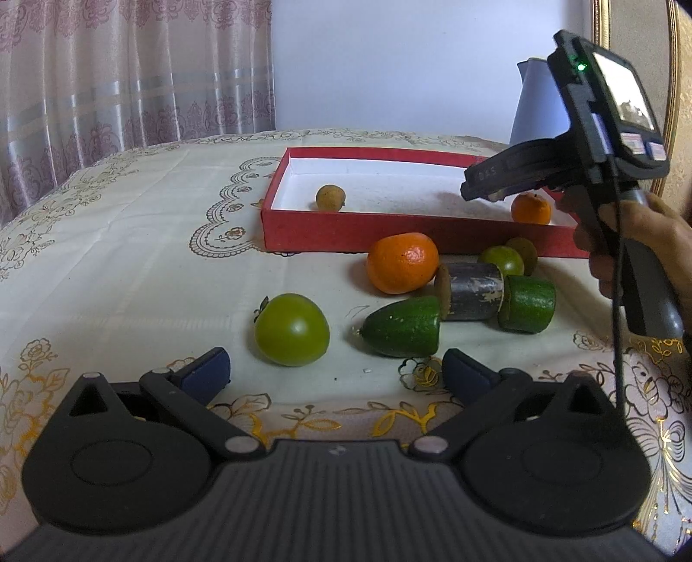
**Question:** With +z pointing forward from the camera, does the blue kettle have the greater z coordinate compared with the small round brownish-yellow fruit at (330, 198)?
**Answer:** yes

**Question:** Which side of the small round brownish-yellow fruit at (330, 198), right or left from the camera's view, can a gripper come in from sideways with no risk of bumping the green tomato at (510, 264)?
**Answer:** left

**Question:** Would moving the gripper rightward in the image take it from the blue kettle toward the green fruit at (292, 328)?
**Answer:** no

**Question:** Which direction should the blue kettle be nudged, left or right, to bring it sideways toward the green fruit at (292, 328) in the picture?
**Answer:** left

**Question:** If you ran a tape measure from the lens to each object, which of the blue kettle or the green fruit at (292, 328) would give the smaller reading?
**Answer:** the green fruit

